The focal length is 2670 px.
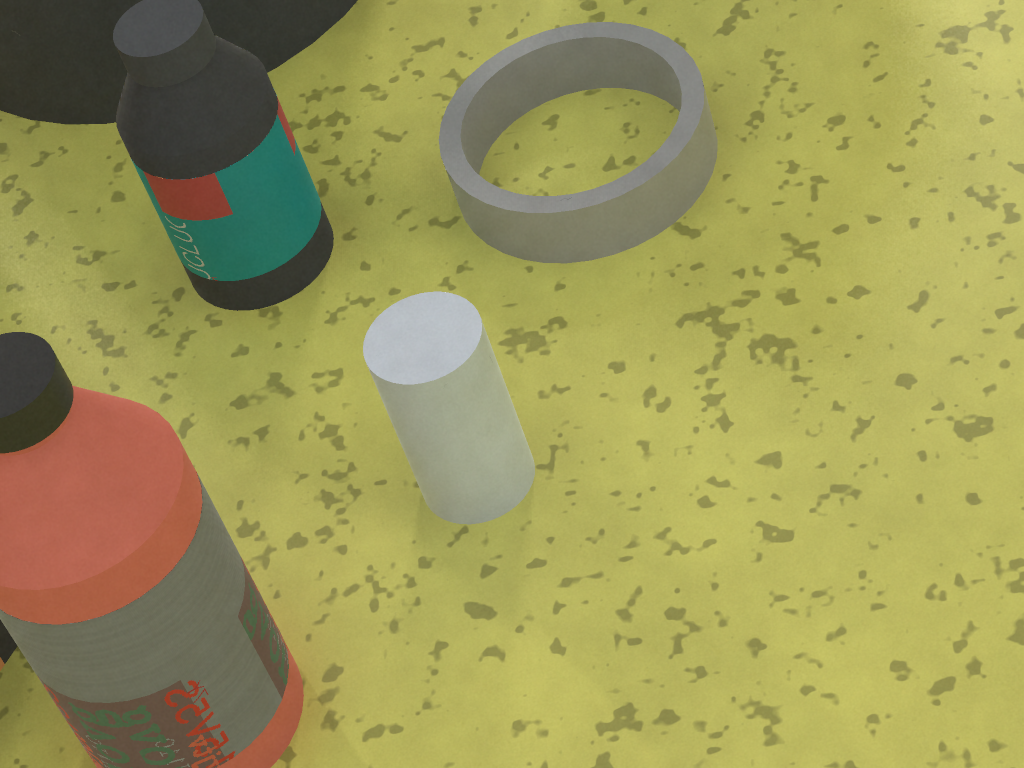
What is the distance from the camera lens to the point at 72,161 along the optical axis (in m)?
0.98

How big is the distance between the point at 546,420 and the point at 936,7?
212 millimetres

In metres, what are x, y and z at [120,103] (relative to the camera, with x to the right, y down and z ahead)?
(-0.127, -0.091, 0.865)

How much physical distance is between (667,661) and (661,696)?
0.039 ft

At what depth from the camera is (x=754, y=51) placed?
0.93 meters

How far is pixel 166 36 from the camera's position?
839mm

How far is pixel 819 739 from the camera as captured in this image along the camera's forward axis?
738 millimetres

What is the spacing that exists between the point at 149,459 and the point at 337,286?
208 millimetres

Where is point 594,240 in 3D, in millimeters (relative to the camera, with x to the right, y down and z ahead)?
(27, -47, 874)

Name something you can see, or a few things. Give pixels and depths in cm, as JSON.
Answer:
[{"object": "bottle", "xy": [218, 159], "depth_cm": 85.5}]

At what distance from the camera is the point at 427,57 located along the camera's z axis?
3.179ft

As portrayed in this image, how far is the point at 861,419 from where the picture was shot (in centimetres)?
80.9

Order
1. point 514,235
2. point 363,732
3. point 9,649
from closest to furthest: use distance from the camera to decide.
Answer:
point 363,732 → point 9,649 → point 514,235

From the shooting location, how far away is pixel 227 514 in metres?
0.85

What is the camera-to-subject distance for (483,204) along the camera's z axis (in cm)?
87.8

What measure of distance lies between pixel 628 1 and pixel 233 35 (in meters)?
0.14

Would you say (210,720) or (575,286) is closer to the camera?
(210,720)

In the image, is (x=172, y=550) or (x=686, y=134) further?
(x=686, y=134)
